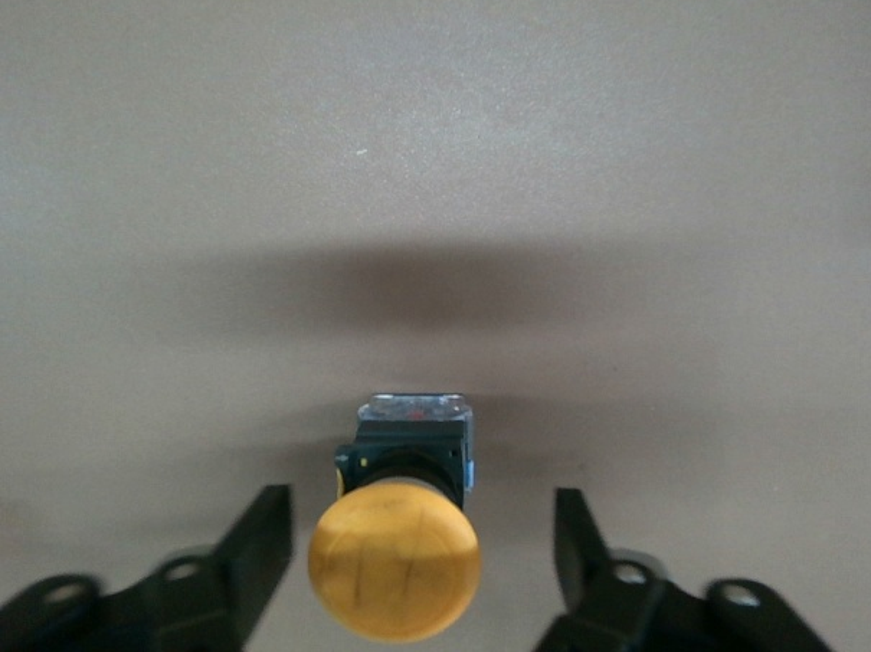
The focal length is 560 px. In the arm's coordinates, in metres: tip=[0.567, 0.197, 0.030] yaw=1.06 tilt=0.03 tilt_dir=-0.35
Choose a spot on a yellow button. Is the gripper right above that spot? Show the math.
Yellow button: pixel (399, 547)
Where the gripper would land: (427, 511)
Offset right in the image ≈ -0.003 m
Offset up in the image ≈ 0.013 m (measured in the arm's xy plane; from this camera angle, the point appears below the landing spot)
Image right, in the arm's axes = (cos(yaw), sin(yaw)) = (cos(1.06), sin(1.06)) = (0.489, 0.872)
Image up, in the arm's axes = (-sin(yaw), cos(yaw)) = (-0.872, 0.489)
Move = offset right * image right + offset up * image up = -0.003 * (0.489, 0.872) + 0.013 * (-0.872, 0.489) = (-0.013, 0.004) m
Goal = tip + move = (0.567, 0.197) + (-0.013, 0.004) = (0.554, 0.201) m
Distance to move = sqrt((-0.013)^2 + 0.004^2) = 0.014 m
Lined up (within 0.02 m)? 0.014 < 0.02, so yes
